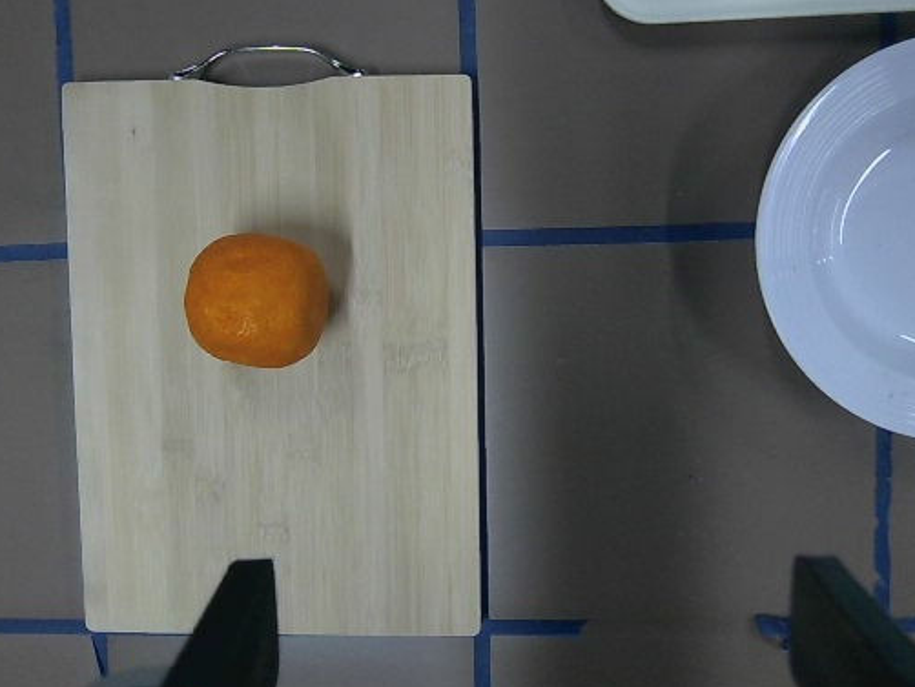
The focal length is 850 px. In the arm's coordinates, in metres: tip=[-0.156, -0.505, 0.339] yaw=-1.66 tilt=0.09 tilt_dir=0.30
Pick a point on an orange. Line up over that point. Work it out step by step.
Orange: pixel (259, 290)
Going straight down, the gripper lands at: (507, 357)
Error right in the picture ≈ -0.125 m
Error up in the picture ≈ 0.046 m
Picture right, in the arm's axes = (cos(yaw), sin(yaw)) = (cos(-1.66), sin(-1.66)) = (-0.089, -0.996)
Picture up, in the arm's axes = (-sin(yaw), cos(yaw)) = (0.996, -0.089)
Move = error right * picture right + error up * picture up = -0.125 * (-0.089, -0.996) + 0.046 * (0.996, -0.089) = (0.057, 0.120) m
New position = tip + move = (-0.156, -0.505) + (0.057, 0.120) = (-0.099, -0.385) m
Length of the move = sqrt(0.057^2 + 0.120^2) = 0.133 m
Lined up before the move (within 0.02 m)? 0.133 >= 0.02, so no
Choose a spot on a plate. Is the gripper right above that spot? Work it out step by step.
Plate: pixel (899, 219)
Going straight down, the gripper lands at: (507, 357)
Error right in the picture ≈ 0.226 m
Error up in the picture ≈ 0.077 m
Picture right, in the arm's axes = (cos(yaw), sin(yaw)) = (cos(-1.66), sin(-1.66)) = (-0.089, -0.996)
Picture up, in the arm's axes = (-sin(yaw), cos(yaw)) = (0.996, -0.089)
Move = error right * picture right + error up * picture up = 0.226 * (-0.089, -0.996) + 0.077 * (0.996, -0.089) = (0.057, -0.232) m
New position = tip + move = (-0.156, -0.505) + (0.057, -0.232) = (-0.099, -0.737) m
Length of the move = sqrt(0.057^2 + (-0.232)^2) = 0.239 m
Lined up (within 0.02 m)? 0.239 >= 0.02, so no
